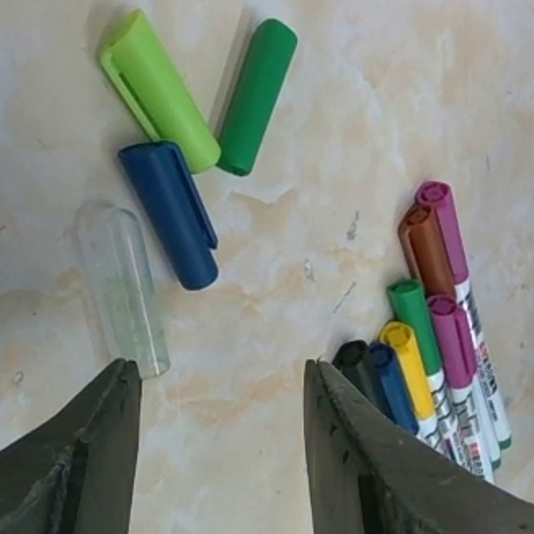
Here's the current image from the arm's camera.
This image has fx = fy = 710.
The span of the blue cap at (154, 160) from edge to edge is 1.5cm.
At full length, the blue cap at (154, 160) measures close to 4.0cm.
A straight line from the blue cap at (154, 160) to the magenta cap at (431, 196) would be 13.0cm long.
